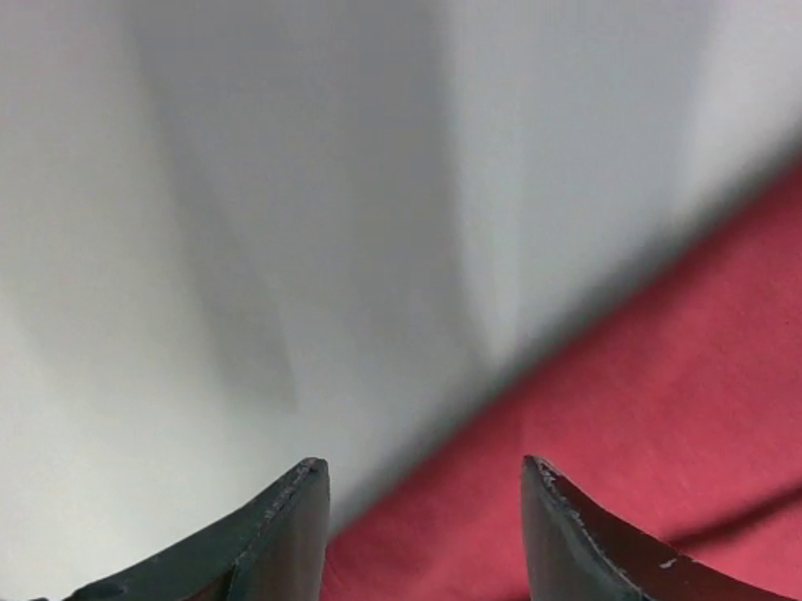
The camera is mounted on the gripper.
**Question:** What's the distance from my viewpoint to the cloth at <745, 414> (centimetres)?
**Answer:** 15.0 cm

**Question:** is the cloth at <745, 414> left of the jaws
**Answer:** no

